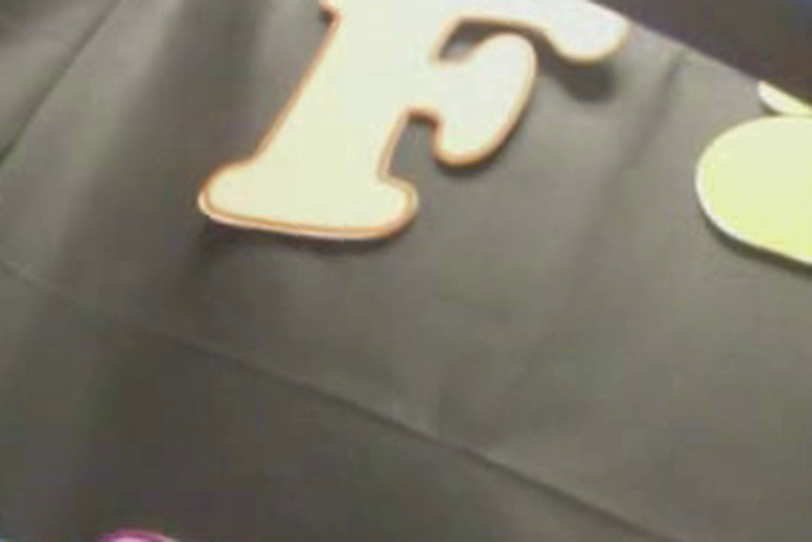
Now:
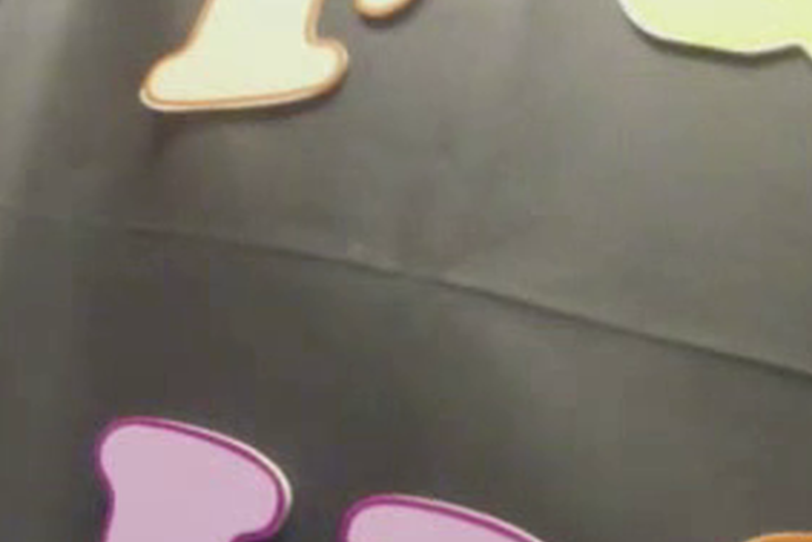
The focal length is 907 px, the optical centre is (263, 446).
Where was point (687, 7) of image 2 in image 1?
[761, 205]
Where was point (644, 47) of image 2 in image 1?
[712, 241]
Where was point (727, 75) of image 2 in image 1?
[788, 283]
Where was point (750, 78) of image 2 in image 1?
[810, 290]
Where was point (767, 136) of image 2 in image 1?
out of view
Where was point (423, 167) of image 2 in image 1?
[476, 330]
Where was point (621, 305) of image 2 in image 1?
[647, 503]
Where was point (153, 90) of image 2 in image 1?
[213, 197]
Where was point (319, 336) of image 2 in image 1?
[344, 487]
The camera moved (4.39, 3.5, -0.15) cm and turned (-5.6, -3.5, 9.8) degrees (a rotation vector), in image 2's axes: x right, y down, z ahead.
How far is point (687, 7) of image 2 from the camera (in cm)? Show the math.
Match in image 1: (761, 205)
Lens distortion: too large to triangulate
Depth by eye ≈ 45.7 cm
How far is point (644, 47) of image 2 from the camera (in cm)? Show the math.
Match in image 1: (712, 241)
Lens distortion: too large to triangulate
Depth by eye ≈ 46.3 cm
